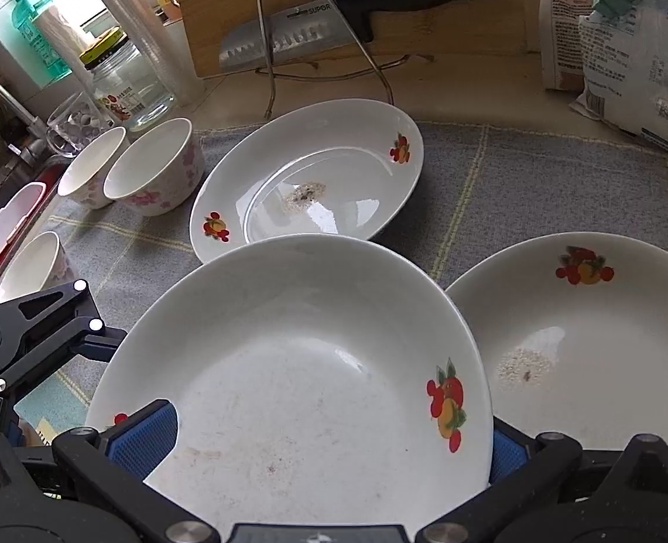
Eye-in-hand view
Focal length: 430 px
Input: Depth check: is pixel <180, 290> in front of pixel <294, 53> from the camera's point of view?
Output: yes
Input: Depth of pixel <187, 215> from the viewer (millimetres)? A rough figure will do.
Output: approx. 384 millimetres
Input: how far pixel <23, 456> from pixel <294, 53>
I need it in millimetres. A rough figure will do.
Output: approx. 382 millimetres
